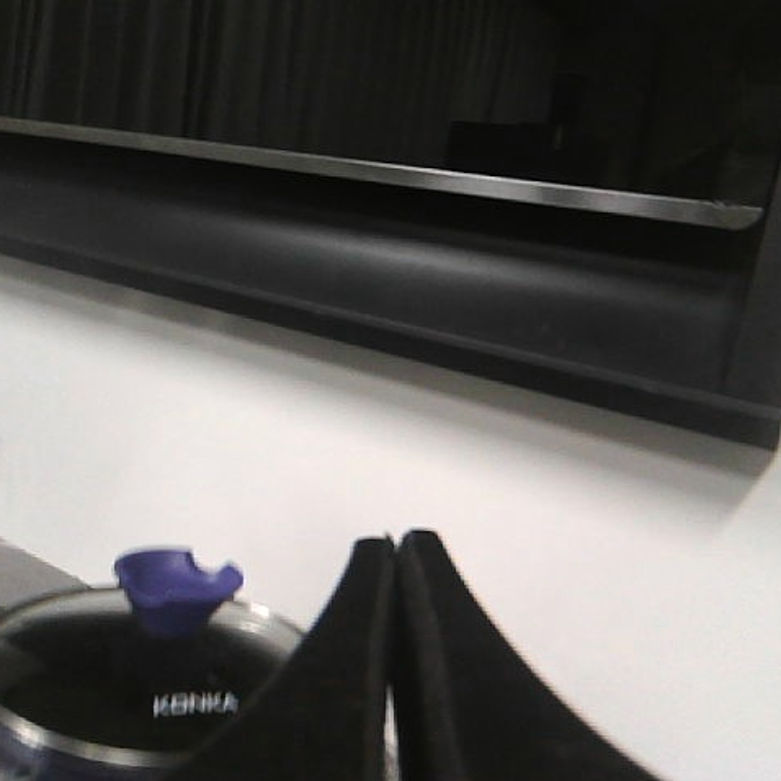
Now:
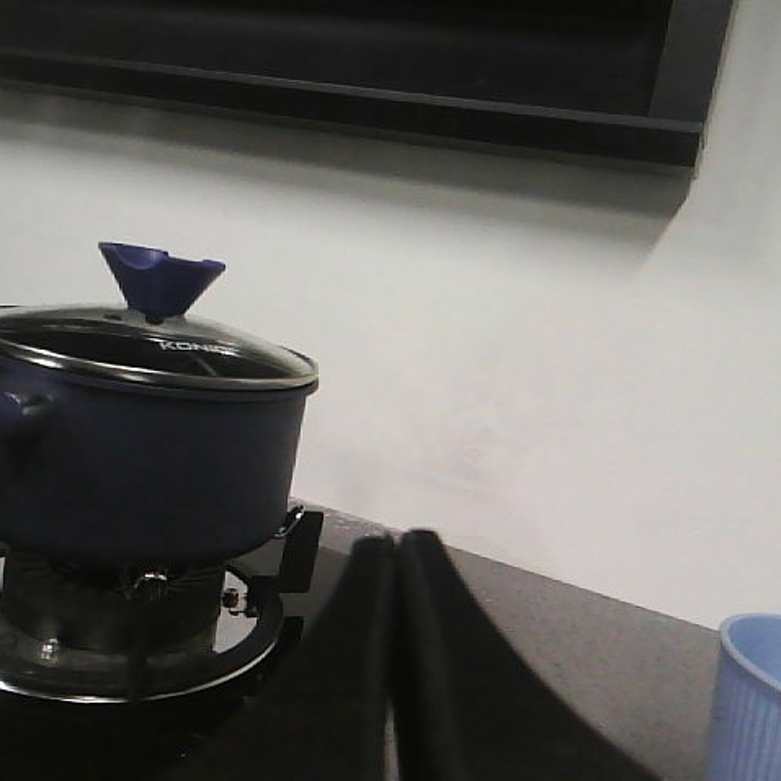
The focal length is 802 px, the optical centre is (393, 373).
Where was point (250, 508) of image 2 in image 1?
out of view
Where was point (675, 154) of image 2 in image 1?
[754, 439]
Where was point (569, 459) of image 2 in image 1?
[635, 731]
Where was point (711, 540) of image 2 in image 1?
out of view
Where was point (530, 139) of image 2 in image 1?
[593, 397]
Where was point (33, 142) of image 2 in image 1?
[119, 326]
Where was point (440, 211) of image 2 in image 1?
[503, 438]
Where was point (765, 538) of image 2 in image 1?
out of view
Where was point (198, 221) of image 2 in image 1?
[263, 419]
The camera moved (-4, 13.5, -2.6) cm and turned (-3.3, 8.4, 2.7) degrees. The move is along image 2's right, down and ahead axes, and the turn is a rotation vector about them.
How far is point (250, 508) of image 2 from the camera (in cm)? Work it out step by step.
In image 1: out of view, so can't triangulate
Estimated depth ≈ 37.8 cm
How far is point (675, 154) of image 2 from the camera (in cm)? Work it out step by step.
In image 1: (754, 439)
Lens distortion: small
Corrected for the turn = (754, 439) rotated by (3.3, -8.4, -2.7) degrees = (621, 377)
Shift in y = 377 - 154 = 223 px
Pixels from centre = 377 - 373 = 4 px
Depth = (focal length · move down - pixels from centre · move ahead) / shift = (802 · 13.5 - 4 · (-2.6)) / 223 = (10827 - (-10.4)) / 223 = 10837.4 / 223 = 48.6 cm
